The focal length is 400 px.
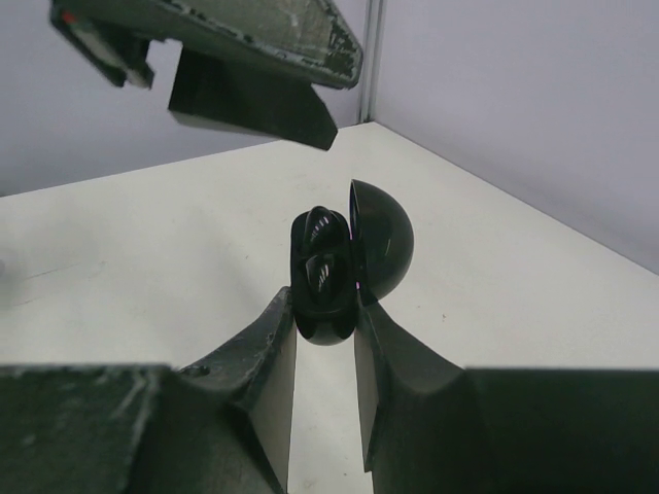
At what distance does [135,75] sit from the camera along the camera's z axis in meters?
0.163

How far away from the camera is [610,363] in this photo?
38.5cm

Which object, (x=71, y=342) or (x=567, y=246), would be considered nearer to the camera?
(x=71, y=342)

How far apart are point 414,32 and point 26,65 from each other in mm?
627

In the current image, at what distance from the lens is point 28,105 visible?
585 mm

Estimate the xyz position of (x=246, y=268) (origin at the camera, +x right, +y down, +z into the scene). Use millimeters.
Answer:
(-98, 21, 466)

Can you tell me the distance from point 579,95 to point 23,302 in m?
0.714

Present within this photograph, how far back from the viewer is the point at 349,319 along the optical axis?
0.381 feet

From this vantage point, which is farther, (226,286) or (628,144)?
(628,144)

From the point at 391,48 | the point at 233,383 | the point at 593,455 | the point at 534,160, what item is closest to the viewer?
the point at 593,455

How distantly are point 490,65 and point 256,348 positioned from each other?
26.84 inches

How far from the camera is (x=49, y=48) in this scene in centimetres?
56.3

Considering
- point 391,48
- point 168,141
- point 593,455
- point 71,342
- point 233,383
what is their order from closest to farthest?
point 593,455 < point 233,383 < point 71,342 < point 168,141 < point 391,48

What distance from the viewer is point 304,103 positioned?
0.184 meters

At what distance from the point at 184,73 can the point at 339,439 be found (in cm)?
27.4

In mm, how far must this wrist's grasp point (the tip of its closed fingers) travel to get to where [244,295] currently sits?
298

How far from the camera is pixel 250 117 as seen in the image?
0.182 metres

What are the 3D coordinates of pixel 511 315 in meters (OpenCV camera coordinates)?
(0.194, 0.071, 0.429)

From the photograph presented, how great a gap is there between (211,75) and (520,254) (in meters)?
0.457

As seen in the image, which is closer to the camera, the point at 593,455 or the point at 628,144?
the point at 593,455

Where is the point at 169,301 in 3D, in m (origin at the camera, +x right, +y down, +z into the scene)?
(-0.169, 0.054, 0.418)

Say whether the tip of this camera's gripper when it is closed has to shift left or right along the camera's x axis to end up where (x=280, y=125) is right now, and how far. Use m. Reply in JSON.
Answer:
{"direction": "left", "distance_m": 0.022}

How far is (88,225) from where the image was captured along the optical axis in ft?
1.690

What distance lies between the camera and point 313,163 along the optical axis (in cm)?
69.1

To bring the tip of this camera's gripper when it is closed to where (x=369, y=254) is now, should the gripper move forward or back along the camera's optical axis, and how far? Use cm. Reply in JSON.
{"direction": "back", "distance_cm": 3.7}

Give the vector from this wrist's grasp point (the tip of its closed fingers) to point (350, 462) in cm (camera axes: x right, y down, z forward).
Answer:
(1.6, 14.2, 14.9)

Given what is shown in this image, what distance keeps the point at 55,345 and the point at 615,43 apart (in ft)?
2.305
